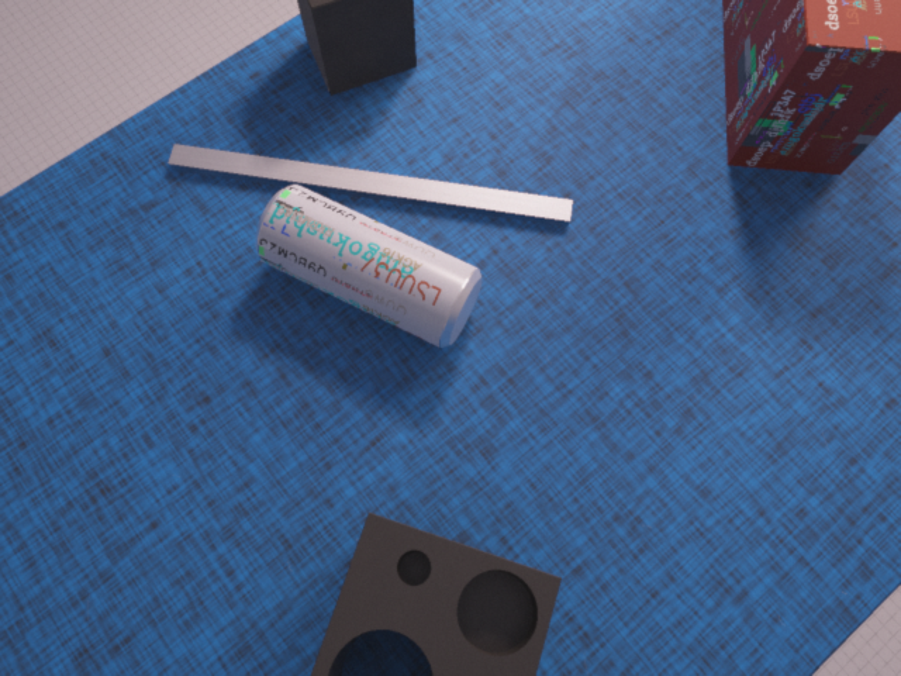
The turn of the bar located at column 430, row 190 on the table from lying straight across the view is 9°.
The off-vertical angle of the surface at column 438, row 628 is 90°.
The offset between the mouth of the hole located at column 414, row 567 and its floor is 0.9in.
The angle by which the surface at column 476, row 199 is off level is 1°.
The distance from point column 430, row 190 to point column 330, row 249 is 3.8in.
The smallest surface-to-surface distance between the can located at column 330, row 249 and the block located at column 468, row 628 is 4.2in.
